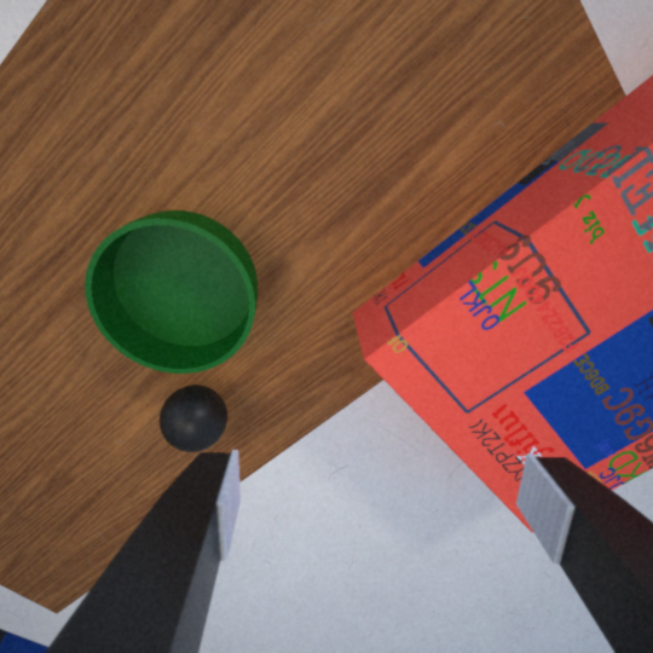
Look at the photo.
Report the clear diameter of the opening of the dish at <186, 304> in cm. 7.8 cm
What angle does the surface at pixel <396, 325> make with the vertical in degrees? 0°
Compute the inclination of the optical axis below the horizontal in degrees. 64°
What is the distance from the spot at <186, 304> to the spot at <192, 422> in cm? 6.7 cm
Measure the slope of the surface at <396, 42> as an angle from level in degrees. 0°
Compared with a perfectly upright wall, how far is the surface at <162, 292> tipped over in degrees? 90°
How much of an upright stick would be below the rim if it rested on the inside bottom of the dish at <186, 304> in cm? 2.5 cm
